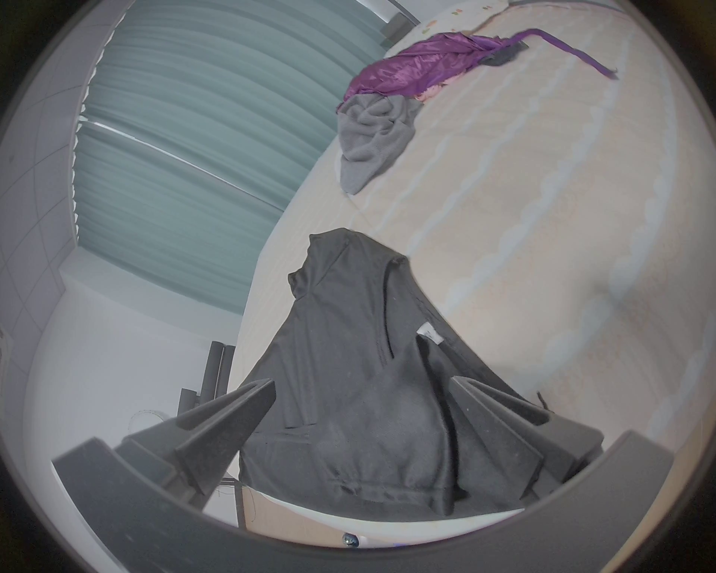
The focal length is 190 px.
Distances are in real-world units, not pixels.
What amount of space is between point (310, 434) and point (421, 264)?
0.746 feet

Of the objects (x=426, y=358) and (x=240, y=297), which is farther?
(x=240, y=297)

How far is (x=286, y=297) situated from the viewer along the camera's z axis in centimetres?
45.4

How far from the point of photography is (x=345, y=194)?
1.316 feet

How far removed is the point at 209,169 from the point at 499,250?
6.300 ft

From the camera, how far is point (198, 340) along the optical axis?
75.31 inches

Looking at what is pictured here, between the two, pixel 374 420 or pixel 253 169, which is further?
pixel 253 169

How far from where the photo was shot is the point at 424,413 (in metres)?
0.117

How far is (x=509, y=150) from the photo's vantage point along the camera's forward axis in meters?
0.130

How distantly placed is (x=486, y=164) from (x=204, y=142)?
185.9cm

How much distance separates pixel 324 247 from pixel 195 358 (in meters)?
2.478

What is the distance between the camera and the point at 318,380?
0.231 meters

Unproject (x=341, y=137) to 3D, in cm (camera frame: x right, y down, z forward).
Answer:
(-2.9, -27.6, 30.2)

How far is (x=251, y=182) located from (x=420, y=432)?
1.814m

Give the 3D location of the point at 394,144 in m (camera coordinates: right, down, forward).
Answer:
(0.059, -0.230, 0.268)

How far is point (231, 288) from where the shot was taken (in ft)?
7.078

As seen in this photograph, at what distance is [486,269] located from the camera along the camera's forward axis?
0.418 ft

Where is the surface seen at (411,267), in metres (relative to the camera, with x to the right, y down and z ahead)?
(0.053, -0.019, 0.187)

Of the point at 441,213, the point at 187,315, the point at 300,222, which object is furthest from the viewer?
the point at 187,315

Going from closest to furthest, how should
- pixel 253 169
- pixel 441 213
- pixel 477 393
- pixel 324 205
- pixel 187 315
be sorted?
pixel 477 393
pixel 441 213
pixel 324 205
pixel 253 169
pixel 187 315

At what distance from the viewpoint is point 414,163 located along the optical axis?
24.1 centimetres

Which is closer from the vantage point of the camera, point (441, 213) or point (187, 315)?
point (441, 213)

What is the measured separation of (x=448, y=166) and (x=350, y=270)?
0.181m
